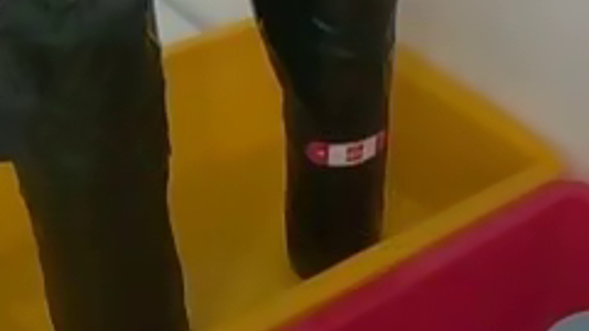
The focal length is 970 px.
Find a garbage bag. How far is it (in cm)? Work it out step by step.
Position in the image: (96, 190)
Opposite edges: (19, 195), (170, 158)
Apparent size = √((170 − 19)² + (195 − 158)²) = 155 px
Real size ≈ 4.6 cm
Depth = focal length × real size ÷ apparent size = 970 × 4.6 ÷ 155 = 28.8 cm
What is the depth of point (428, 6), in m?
0.441
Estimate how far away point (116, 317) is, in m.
0.330
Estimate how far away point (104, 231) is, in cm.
30.4
